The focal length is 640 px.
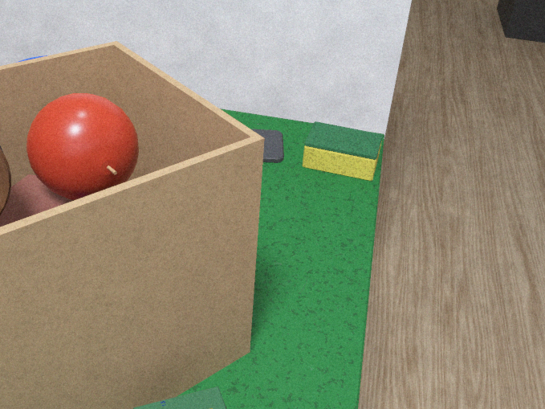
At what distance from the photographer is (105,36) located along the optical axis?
1126 mm

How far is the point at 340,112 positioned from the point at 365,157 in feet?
1.133

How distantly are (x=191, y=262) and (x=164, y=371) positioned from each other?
0.338ft

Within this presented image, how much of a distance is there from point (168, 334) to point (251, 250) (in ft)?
0.292

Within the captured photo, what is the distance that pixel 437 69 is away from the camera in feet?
9.207

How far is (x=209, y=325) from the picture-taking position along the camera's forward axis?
0.509 m

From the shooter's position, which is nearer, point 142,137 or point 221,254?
point 221,254

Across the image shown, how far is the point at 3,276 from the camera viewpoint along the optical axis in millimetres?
356

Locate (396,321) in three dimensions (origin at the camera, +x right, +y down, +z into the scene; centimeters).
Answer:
(30.1, 28.3, 154.4)

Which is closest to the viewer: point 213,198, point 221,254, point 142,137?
point 213,198

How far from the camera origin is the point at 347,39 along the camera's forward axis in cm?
104.6

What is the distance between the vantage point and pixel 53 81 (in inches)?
20.99

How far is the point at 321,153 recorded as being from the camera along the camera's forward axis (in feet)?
2.645

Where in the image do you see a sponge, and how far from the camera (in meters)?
[342,150], 0.796 meters

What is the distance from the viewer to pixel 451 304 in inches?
63.09

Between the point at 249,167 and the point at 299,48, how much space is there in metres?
0.669

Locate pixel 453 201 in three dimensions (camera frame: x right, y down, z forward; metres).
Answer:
(0.566, -0.010, 1.981)

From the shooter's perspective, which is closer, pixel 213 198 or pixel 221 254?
pixel 213 198
